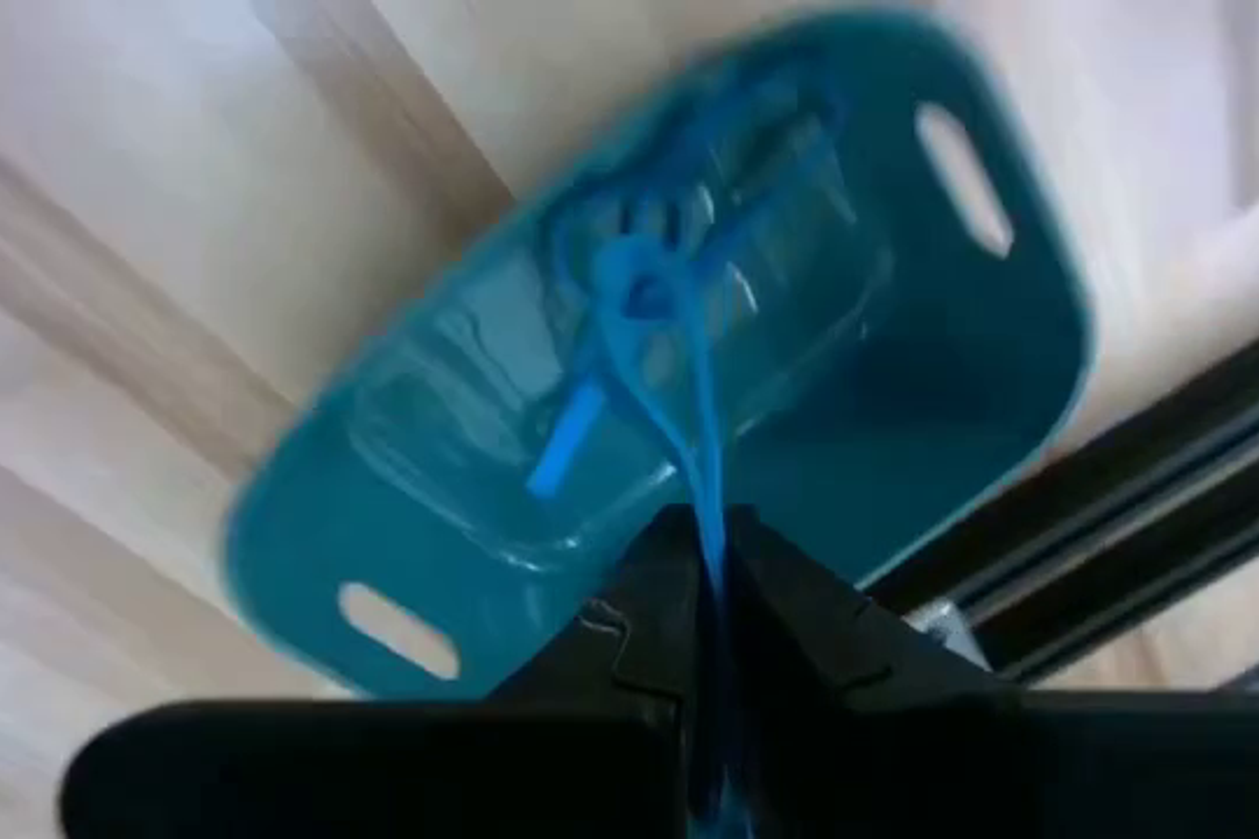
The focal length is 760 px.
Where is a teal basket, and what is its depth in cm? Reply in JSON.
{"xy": [898, 334], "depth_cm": 18.4}
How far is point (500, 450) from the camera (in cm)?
18.7
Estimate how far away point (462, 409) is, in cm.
18.0
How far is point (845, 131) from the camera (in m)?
0.165
